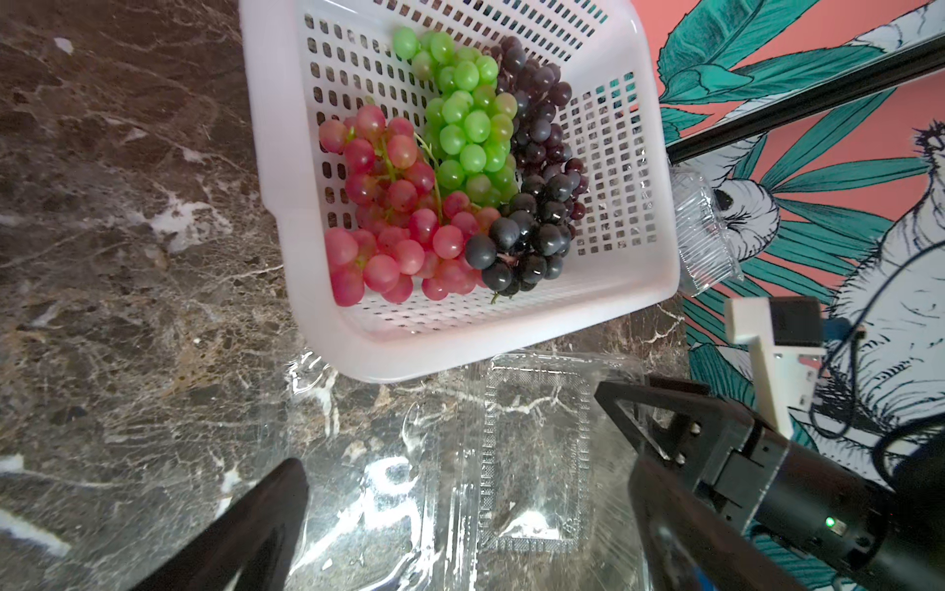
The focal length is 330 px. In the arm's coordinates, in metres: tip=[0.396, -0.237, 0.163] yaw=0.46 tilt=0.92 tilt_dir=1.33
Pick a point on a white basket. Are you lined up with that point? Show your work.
White basket: at (316, 46)
Where the gripper would land if lowered vertically: (314, 411)
Error right in the picture ≈ -0.019 m
Error up in the picture ≈ 0.224 m
Picture right, in the arm's axes = (cos(yaw), sin(yaw)) = (cos(0.46), sin(0.46)) = (0.896, 0.444)
Picture up, in the arm's axes = (-sin(yaw), cos(yaw)) = (-0.444, 0.896)
Move = error right * picture right + error up * picture up = -0.019 * (0.896, 0.444) + 0.224 * (-0.444, 0.896) = (-0.116, 0.192) m
Goal = tip + move = (0.396, -0.237) + (-0.116, 0.192) = (0.280, -0.045) m
Distance to move = sqrt((-0.116)^2 + 0.192^2) = 0.224 m
Lined up (within 0.02 m)? 0.224 >= 0.02, so no
